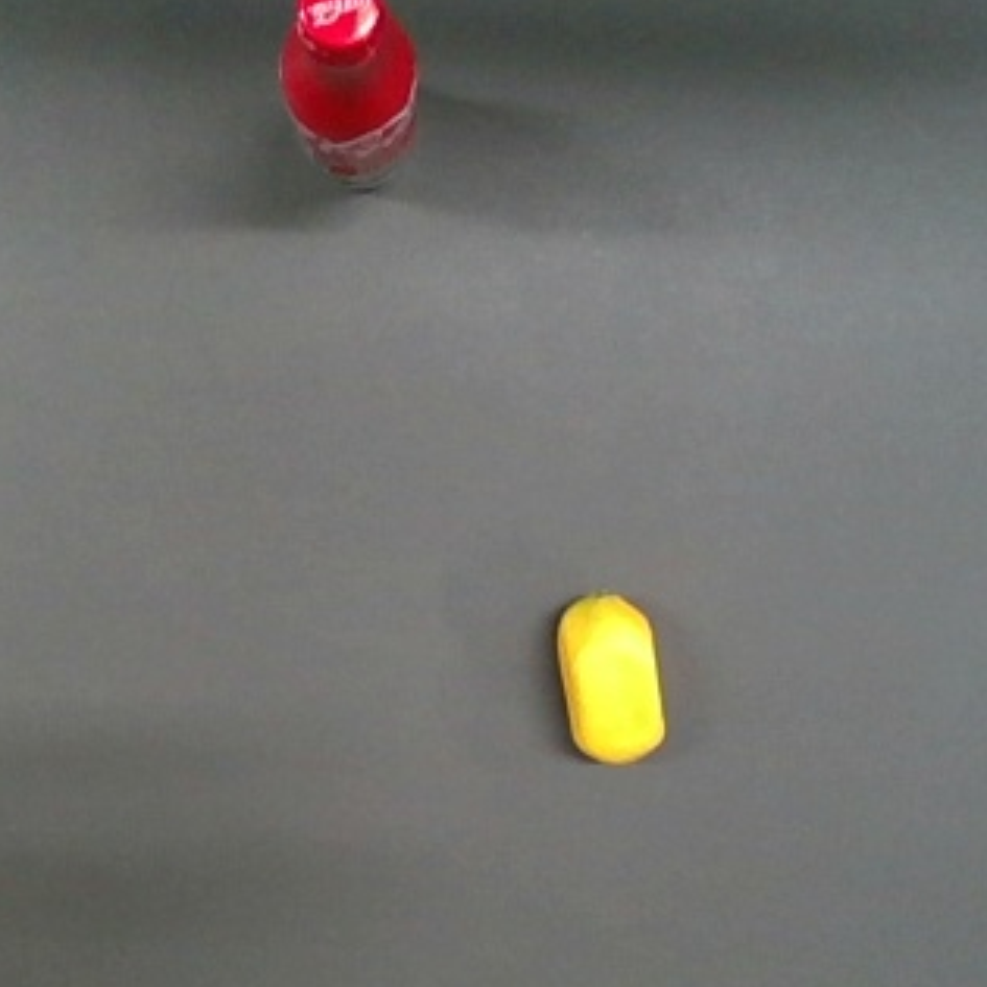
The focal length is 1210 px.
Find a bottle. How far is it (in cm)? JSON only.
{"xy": [349, 54], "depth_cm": 38.4}
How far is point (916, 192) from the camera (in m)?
0.559
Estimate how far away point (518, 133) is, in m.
0.555
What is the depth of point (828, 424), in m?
0.578
